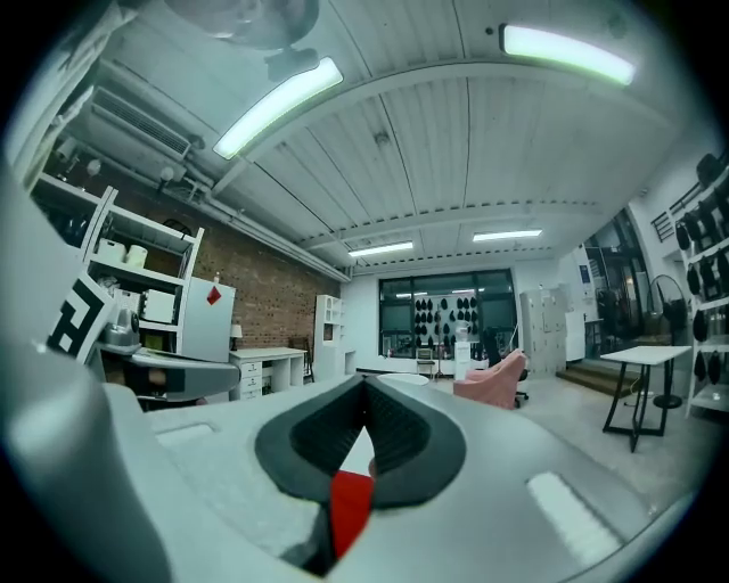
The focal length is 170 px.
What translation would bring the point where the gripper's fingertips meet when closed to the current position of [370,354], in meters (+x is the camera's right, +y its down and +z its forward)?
(0.183, 1.571, 4.257)

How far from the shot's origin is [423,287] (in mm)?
4455

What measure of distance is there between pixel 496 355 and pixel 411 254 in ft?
9.03

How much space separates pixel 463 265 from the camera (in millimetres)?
3914

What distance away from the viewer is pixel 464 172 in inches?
64.42

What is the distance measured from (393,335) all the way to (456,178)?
372.8cm

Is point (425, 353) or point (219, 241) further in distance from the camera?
point (425, 353)

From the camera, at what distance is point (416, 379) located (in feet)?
4.87

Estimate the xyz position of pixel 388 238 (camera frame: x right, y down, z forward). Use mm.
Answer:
(495, -1079, 3311)

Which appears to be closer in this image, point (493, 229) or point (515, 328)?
point (493, 229)

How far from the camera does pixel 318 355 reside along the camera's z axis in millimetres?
3586

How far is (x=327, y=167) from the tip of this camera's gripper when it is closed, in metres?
2.22

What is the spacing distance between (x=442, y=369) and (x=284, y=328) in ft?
11.63

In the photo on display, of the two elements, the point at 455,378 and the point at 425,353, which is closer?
the point at 455,378

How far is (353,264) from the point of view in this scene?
473.3 centimetres

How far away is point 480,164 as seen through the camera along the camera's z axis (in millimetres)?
1475

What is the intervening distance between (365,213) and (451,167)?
1393 millimetres

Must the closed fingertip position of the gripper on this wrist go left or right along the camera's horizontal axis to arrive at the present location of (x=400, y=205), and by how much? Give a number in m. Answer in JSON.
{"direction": "right", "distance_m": 0.543}

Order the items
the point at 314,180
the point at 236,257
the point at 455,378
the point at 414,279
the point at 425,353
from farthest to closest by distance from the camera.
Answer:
1. the point at 414,279
2. the point at 425,353
3. the point at 455,378
4. the point at 236,257
5. the point at 314,180

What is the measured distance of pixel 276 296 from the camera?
2938 millimetres

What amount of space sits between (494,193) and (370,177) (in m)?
1.73

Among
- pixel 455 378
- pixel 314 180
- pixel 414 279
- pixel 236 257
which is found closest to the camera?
pixel 314 180

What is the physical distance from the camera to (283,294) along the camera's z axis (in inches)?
121.50

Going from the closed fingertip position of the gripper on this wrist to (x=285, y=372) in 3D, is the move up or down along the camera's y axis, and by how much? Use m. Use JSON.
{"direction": "down", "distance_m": 1.215}

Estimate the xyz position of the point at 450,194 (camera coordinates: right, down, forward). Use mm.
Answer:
(1179, -1348, 2018)

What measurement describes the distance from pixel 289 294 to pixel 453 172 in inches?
130.84

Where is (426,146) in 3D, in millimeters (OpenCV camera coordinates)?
(639, -1500, 1389)
